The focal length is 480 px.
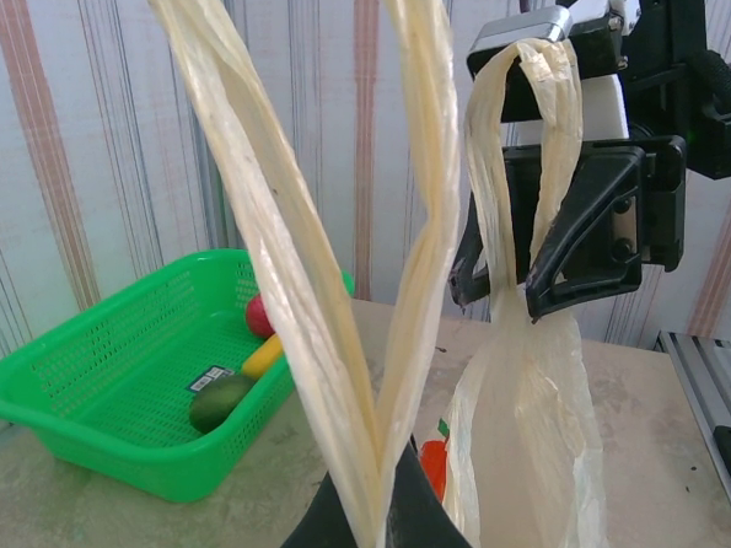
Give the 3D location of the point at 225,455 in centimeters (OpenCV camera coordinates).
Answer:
(-12.7, 16.4, 43.1)

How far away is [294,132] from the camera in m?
0.775

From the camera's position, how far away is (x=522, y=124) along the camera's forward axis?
24.2cm

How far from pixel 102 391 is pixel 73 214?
8.70 inches

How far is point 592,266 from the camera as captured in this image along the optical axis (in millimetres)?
224

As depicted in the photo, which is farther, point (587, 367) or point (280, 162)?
point (587, 367)

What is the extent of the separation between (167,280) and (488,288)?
0.540 meters

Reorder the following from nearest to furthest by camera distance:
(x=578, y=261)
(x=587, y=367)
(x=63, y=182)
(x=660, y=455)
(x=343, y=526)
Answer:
(x=343, y=526)
(x=578, y=261)
(x=660, y=455)
(x=63, y=182)
(x=587, y=367)

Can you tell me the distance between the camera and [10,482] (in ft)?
1.484

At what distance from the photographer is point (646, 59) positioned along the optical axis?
0.876 feet

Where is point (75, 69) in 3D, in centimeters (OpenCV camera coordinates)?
(-34.4, -24.2, 56.3)

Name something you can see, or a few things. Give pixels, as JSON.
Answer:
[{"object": "red fruit", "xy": [259, 313]}]

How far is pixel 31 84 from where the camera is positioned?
20.36 inches

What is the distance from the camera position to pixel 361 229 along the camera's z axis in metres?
0.806

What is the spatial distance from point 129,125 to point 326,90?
0.938ft

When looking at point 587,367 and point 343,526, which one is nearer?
point 343,526

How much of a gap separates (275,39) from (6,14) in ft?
1.131

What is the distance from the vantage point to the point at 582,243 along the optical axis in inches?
8.78
